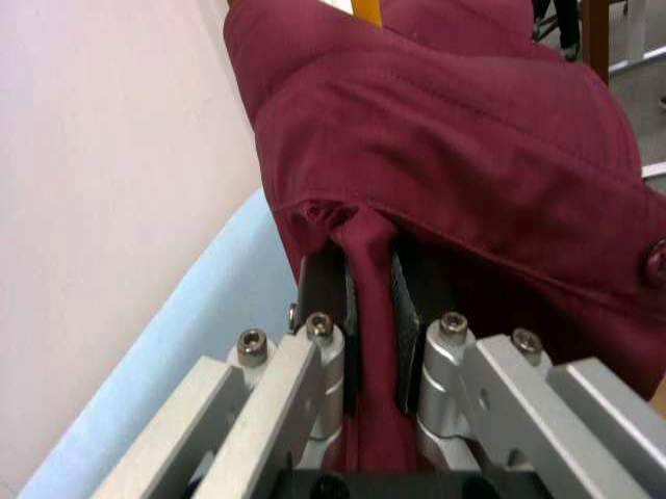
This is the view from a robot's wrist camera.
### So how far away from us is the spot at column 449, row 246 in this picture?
Around 0.124 metres.

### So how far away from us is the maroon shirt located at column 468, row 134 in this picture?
Around 0.120 metres.

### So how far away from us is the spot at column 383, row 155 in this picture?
Around 0.123 metres.

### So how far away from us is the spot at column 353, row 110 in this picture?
Around 0.124 metres.

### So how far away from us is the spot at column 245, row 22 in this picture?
Around 0.143 metres.

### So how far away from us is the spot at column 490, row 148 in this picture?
Around 0.119 metres.

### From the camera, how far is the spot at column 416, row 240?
The camera is 0.122 metres from the spot at column 416, row 240.

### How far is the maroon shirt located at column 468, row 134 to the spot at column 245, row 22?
Around 0.098 metres, point to point.

